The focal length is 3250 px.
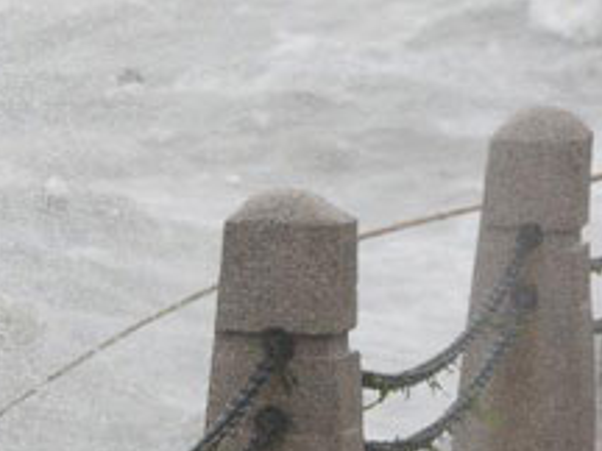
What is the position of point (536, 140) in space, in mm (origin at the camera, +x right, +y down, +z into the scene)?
(669, -241, 9238)

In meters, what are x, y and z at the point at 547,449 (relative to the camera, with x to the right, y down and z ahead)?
(0.72, 0.65, 9.47)

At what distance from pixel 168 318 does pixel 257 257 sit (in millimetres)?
9497

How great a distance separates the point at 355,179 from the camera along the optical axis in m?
25.7

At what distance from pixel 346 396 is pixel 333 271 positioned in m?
0.33

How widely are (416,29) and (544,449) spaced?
87.2 ft

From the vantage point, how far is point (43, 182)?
2421 centimetres

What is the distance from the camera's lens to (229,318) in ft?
24.3

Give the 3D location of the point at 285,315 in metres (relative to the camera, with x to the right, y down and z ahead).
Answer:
(-0.03, 0.21, 7.38)

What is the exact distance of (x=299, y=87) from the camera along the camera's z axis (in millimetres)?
32186

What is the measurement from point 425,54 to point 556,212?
25.0 m

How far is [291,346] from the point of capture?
740 centimetres

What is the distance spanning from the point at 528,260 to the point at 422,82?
22.7 m

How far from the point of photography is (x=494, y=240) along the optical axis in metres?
9.34

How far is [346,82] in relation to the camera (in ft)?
105

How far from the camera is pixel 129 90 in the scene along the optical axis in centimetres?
3336

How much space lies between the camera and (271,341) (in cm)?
738
